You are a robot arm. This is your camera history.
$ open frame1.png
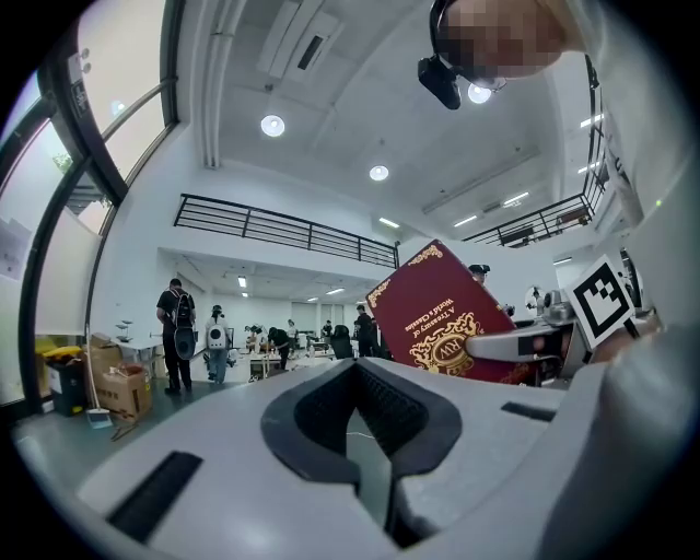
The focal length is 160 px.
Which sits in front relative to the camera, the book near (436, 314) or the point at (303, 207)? The book near (436, 314).
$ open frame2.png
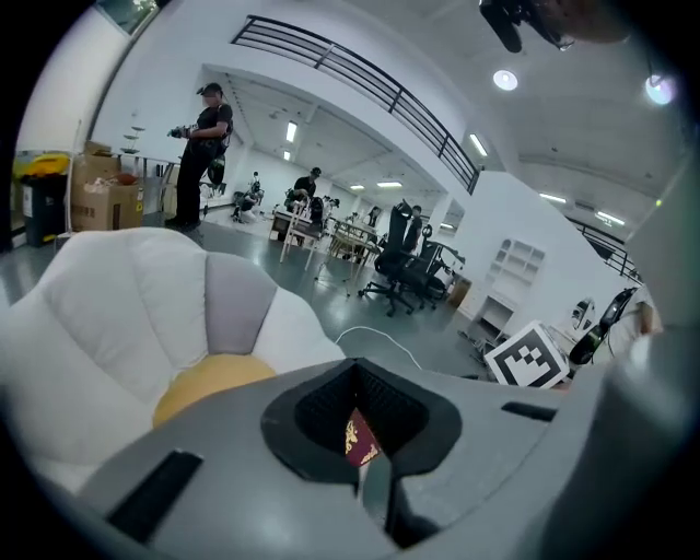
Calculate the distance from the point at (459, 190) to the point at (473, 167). 1.09 m.
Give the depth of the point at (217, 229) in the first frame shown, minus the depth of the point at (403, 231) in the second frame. 1.24 m.
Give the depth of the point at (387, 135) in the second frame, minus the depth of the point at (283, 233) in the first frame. -1.41 m.
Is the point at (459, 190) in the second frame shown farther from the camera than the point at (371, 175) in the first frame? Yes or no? No.
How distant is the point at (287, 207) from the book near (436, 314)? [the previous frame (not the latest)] 4.68 m.
